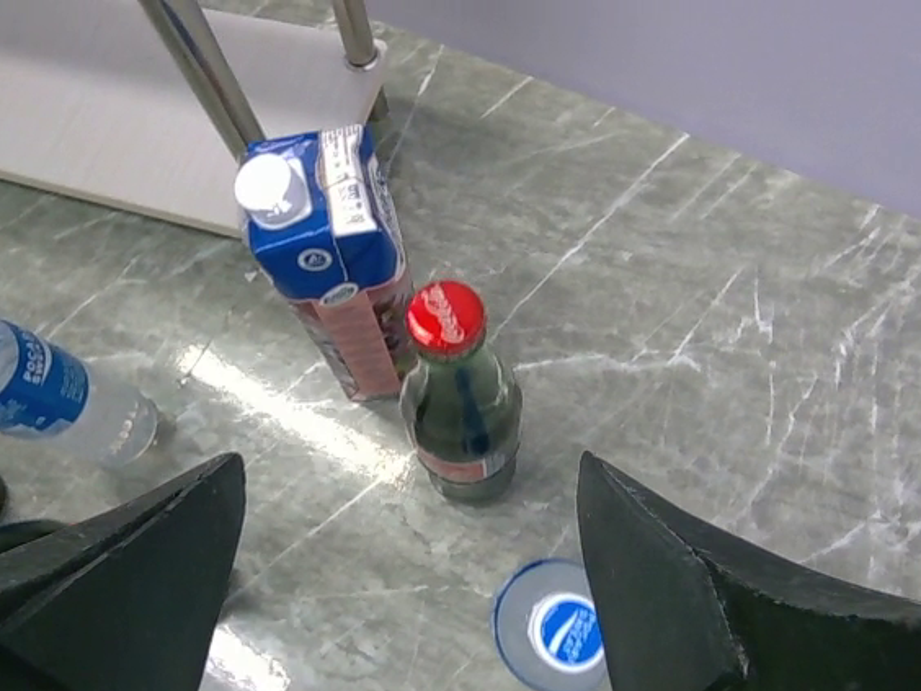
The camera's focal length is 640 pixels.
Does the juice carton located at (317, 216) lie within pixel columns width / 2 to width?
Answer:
no
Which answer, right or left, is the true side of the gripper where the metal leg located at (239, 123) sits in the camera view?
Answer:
left
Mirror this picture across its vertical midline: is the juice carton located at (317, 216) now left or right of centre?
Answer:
right
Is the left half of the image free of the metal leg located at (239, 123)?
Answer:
no
